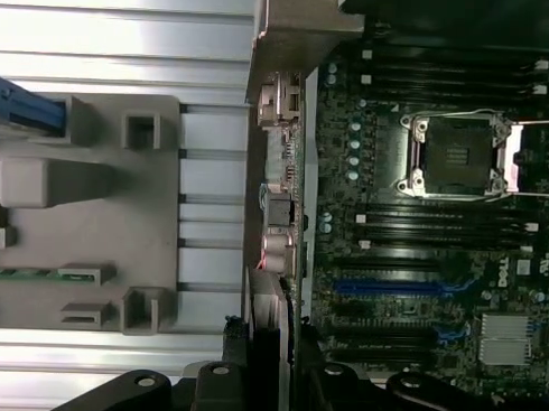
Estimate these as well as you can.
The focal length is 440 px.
The camera's distance to point (165, 147) is greater than its distance to point (320, 369) by 27.0 cm.
Point (400, 86) lies at a distance from the gpu near (269, 358) of about 30.9 cm.
The additional distance from the camera to point (101, 77), beyond the gpu near (269, 358), is 24.9 cm.
From the viewpoint, point (400, 86) is farther than point (546, 21) by approximately 6.3 cm.
